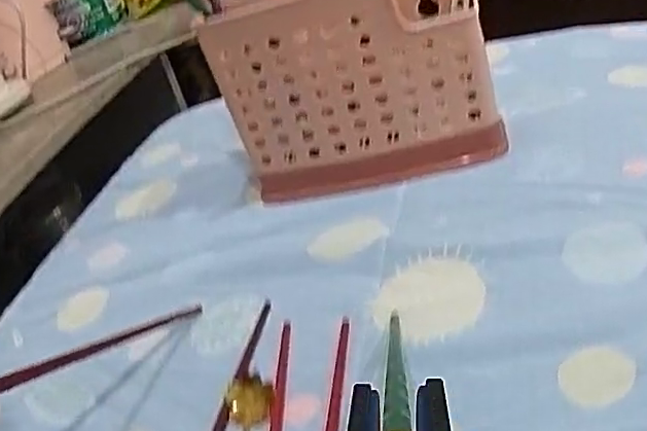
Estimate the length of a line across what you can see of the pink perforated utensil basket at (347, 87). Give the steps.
True size ≈ 18.0 cm
Opposite edges: (226, 103), (484, 43)
Size in the image = √((484 − 226)² + (103 − 43)²) = 265 px
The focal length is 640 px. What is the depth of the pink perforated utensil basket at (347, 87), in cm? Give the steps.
Depth = focal length × true size ÷ size in the image = 640 × 18.0 ÷ 265 = 43.5 cm
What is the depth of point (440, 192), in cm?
41.8
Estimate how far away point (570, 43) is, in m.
0.570
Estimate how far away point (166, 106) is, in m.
0.893
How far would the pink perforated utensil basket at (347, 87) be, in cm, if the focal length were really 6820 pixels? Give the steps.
Depth = focal length × true size ÷ size in the image = 6820 × 18.0 ÷ 265 = 463.2 cm
